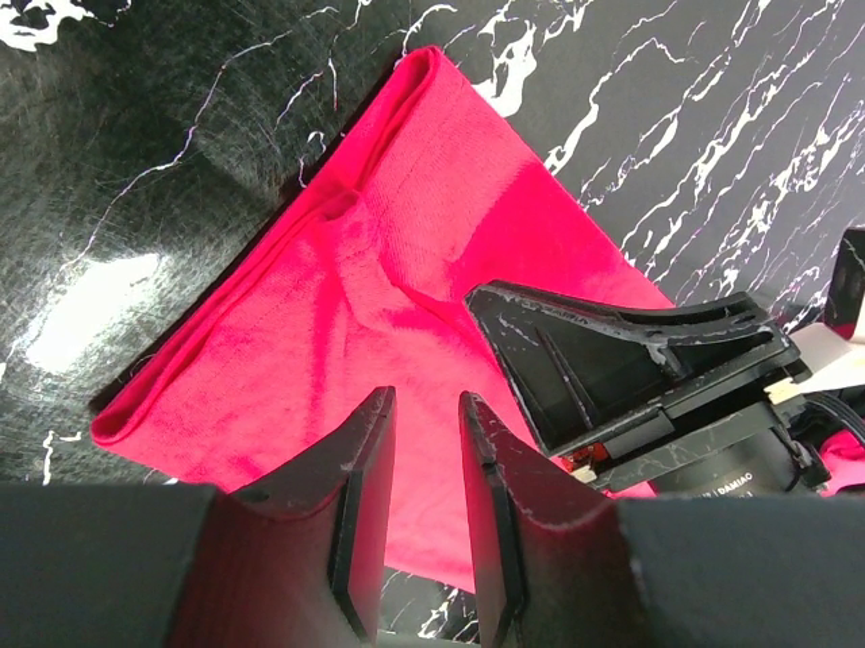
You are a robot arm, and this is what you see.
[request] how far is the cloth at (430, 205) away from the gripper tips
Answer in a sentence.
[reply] It measures 116 mm.
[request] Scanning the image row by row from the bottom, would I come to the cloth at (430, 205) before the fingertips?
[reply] No.
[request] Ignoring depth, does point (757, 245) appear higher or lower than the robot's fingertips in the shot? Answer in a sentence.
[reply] In the shot, point (757, 245) appears higher than the robot's fingertips.
